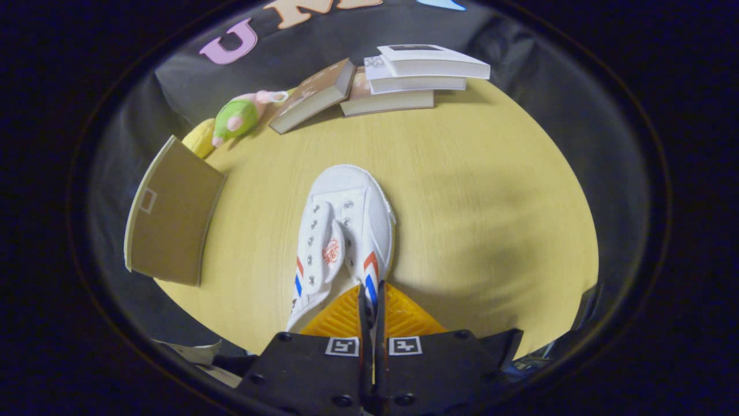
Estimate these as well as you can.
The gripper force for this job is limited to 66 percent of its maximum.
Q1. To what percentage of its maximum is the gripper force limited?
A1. 66 percent

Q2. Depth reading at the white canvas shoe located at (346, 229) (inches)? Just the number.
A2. 6.6

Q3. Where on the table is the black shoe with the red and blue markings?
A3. The shoe with red and blue markings is white rather than black, and it lies near the middle of the table, just in front of the gripper.

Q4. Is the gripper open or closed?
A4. It appears nearly closed.

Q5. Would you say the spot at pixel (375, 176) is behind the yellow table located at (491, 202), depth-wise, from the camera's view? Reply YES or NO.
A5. YES

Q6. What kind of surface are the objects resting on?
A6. They are resting on a light, yellowish wood-grain tabletop.

